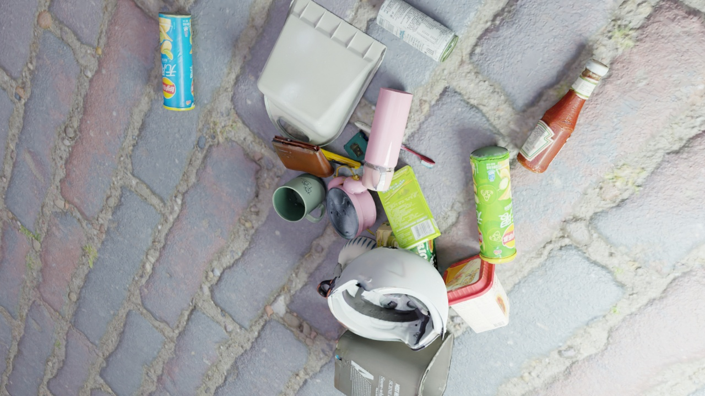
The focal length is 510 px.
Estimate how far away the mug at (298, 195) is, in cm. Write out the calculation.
Edge pixels: (272, 197), (325, 197)
Physical size parallel to the image plane ≈ 11.8 cm
Size in pixels = 325 − 272 = 53 px
Depth = focal length × physical size / size in pixels = 510 × 11.8 / 53 = 113.5 cm
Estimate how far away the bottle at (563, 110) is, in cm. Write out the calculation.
Edge pixels: (600, 62), (526, 168)
Physical size parallel to the image plane ≈ 22.2 cm
Size in pixels = √((600 − 526)² + (168 − 62)²) = 129 px
Depth = focal length × physical size / size in pixels = 510 × 22.2 / 129 = 87.8 cm
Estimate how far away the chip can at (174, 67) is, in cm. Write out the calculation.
Edge pixels: (175, 14), (178, 110)
Physical size parallel to the image plane ≈ 22.0 cm
Size in pixels = √((178 − 175)² + (110 − 14)²) = 96 px
Depth = focal length × physical size / size in pixels = 510 × 22.0 / 96 = 116.9 cm
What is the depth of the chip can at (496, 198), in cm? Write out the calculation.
Edge pixels: (488, 146), (497, 264)
Physical size parallel to the image plane ≈ 22.5 cm
Size in pixels = √((497 − 488)² + (264 − 146)²) = 118 px
Depth = focal length × physical size / size in pixels = 510 × 22.5 / 118 = 97.2 cm
